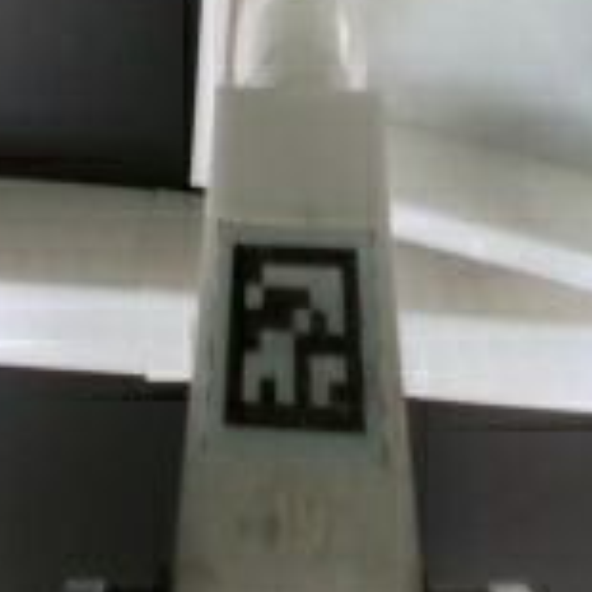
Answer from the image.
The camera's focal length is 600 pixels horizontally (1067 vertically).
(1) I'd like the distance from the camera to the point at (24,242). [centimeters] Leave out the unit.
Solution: 18.0
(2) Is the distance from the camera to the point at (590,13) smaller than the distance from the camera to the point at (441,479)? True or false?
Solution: true
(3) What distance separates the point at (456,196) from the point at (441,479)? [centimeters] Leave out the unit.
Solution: 9.3
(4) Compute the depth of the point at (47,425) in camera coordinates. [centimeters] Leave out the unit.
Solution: 24.0
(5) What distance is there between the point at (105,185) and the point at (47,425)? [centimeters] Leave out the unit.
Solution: 7.8
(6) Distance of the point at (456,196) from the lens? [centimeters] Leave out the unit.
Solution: 18.4
